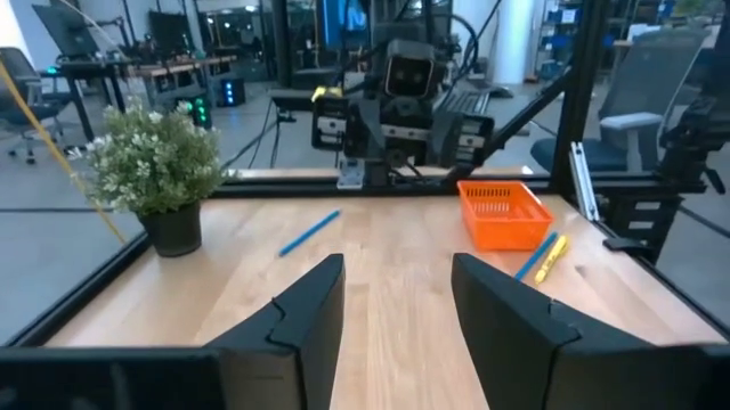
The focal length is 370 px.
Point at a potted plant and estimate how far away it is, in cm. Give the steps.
Position in the image: (153, 175)
Edge pixels: (126, 210), (195, 126)
Apparent span = √((195 - 126)² + (210 - 126)²) = 109 px
True span ≈ 13.7 cm
Distance = focal length · true span / apparent span = 370 · 13.7 / 109 = 46.5 cm
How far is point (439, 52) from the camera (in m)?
0.371
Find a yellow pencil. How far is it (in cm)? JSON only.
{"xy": [561, 245], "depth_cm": 53.9}
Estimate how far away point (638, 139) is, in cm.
161.0
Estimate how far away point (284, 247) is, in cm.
56.6
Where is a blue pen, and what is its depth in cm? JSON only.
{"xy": [333, 215], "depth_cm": 66.3}
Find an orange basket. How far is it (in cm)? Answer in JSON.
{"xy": [500, 204], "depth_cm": 66.0}
